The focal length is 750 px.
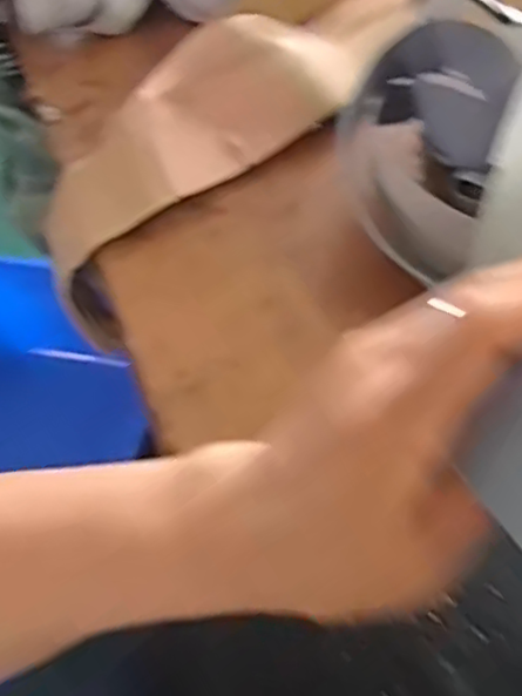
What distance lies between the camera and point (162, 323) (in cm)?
53.3

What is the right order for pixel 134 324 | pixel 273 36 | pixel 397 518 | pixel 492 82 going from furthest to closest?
pixel 273 36, pixel 134 324, pixel 492 82, pixel 397 518

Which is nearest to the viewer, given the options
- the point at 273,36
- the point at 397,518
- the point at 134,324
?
the point at 397,518

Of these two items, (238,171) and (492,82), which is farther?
(238,171)

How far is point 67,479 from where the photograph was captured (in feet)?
1.05

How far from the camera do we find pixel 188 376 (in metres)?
0.51

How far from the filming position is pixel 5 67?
2.537 feet

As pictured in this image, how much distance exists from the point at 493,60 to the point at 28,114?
1.491ft

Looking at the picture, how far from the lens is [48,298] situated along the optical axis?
4.284ft

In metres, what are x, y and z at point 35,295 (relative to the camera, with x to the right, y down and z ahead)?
(-0.362, -0.095, 1.297)

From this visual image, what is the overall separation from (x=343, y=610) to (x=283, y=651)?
0.28 meters

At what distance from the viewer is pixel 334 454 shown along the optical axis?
0.725 ft

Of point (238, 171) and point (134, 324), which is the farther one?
point (238, 171)

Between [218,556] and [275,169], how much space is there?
0.39 meters

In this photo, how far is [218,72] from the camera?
0.58 m

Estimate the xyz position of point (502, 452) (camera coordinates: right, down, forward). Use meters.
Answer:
(0.067, 0.028, 0.208)

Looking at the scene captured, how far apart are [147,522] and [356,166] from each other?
366mm

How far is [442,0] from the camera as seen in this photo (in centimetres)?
49.9

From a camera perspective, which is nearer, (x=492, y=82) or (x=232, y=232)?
(x=492, y=82)

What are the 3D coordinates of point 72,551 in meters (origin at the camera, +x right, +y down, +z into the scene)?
(-0.065, 0.069, 0.292)

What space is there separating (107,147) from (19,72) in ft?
0.85

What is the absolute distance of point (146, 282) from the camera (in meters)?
0.55

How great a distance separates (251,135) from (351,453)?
428mm
